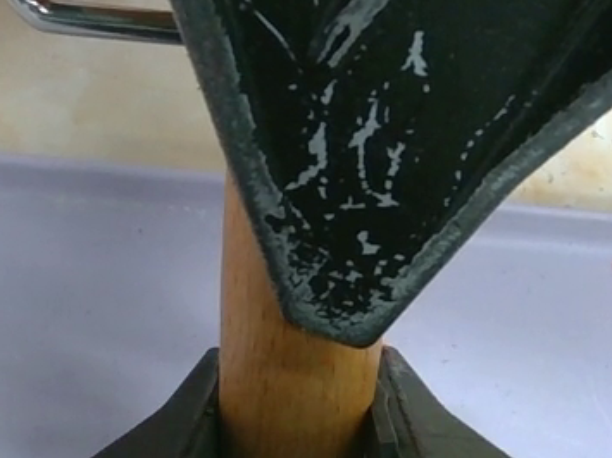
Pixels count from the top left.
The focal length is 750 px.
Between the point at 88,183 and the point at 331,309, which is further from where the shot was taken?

point at 88,183

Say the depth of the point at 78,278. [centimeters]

19

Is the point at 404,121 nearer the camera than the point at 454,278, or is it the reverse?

point at 404,121

